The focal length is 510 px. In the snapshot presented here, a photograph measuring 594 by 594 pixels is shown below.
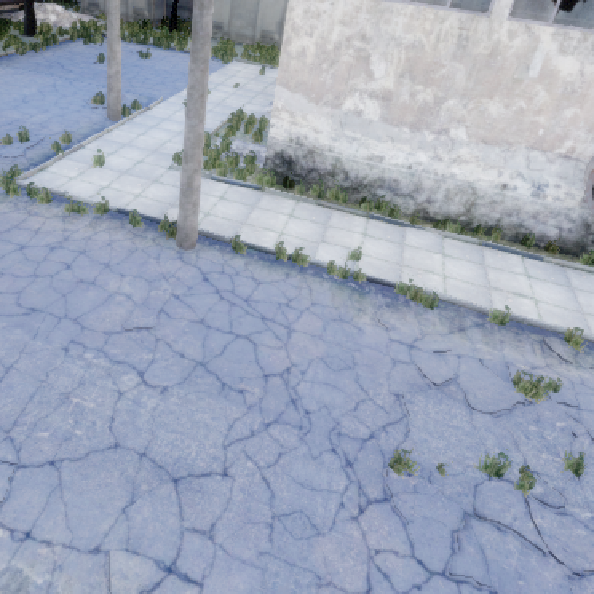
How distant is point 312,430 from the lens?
27.3 ft

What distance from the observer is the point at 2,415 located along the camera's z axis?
7349mm

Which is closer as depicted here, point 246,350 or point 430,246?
point 246,350

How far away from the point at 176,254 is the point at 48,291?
2.86 metres

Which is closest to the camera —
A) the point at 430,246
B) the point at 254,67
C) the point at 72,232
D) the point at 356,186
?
the point at 72,232

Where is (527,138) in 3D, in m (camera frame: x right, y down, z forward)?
(5.65, -4.01, 12.93)

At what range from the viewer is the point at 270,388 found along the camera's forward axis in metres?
8.80

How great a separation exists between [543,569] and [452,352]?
3894 millimetres

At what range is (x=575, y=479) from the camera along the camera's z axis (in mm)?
8640

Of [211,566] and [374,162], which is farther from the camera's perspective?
[374,162]

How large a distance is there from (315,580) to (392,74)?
11.0 meters

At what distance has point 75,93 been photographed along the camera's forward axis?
18.7 m

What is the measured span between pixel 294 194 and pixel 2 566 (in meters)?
11.2

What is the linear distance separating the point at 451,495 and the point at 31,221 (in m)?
10.1

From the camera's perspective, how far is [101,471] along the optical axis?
278 inches

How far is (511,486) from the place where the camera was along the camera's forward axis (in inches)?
327

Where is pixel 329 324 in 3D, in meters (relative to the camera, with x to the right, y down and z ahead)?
(0.60, 0.48, 10.38)

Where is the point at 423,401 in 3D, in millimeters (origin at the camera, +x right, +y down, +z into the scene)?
(2054, 1659, 9137)

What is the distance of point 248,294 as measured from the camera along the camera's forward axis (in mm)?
10652

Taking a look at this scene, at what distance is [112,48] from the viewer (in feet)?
51.0

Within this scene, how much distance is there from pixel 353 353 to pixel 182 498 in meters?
4.14

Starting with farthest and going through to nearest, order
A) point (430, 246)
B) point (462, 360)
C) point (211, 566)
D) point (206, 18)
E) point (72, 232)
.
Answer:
1. point (430, 246)
2. point (72, 232)
3. point (462, 360)
4. point (206, 18)
5. point (211, 566)
